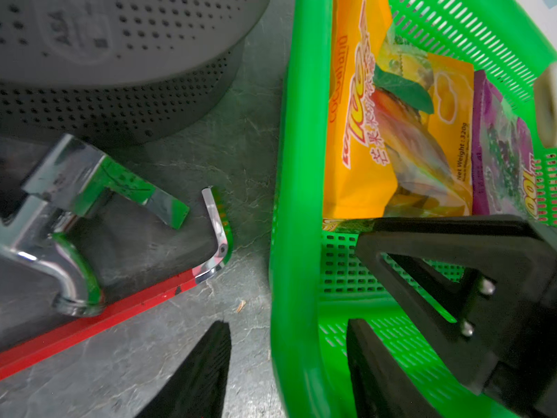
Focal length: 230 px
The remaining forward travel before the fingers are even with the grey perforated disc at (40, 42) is 1.0 in.
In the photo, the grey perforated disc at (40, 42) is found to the left of the gripper.
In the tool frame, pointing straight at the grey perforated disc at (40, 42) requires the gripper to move up.
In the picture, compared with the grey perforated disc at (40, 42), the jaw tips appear lower.
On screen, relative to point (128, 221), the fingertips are lower.
